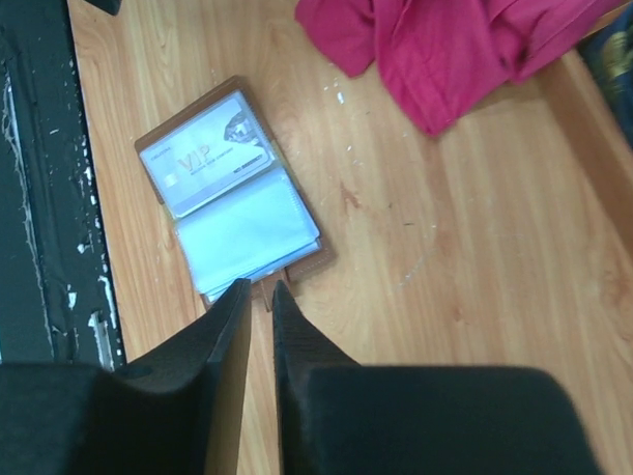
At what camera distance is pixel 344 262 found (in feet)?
1.088

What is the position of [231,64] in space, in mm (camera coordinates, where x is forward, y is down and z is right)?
(343, -136, -67)

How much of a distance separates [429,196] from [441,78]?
82 mm

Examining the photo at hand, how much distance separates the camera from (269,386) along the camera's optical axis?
0.339 metres

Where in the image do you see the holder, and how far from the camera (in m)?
[232, 203], 0.329 m

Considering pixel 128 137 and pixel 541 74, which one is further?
pixel 128 137

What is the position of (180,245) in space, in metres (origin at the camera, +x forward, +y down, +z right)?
(0.348, 0.006, -0.109)

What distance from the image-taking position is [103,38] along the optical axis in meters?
0.358

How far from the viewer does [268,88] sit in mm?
339

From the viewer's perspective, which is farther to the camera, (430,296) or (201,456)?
(430,296)

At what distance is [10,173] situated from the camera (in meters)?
0.365

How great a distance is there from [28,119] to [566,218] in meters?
0.431

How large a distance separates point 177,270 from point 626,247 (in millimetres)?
314

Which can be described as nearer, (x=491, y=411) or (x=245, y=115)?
(x=491, y=411)

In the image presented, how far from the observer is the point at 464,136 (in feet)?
1.052

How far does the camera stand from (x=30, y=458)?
0.028m

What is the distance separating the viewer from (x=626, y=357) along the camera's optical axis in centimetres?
30.8

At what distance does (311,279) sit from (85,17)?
29.3cm
